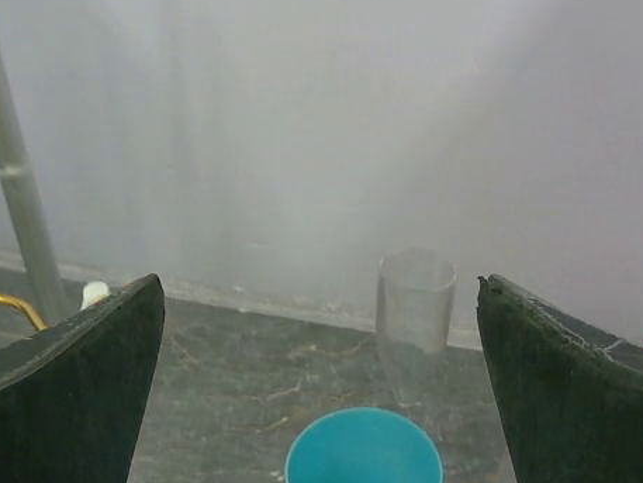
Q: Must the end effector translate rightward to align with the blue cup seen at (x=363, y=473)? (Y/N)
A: Y.
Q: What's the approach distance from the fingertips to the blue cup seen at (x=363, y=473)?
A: 1.5 centimetres.
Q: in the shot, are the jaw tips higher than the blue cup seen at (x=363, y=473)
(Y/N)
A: Y.
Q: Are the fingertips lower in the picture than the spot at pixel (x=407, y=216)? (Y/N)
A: Y.
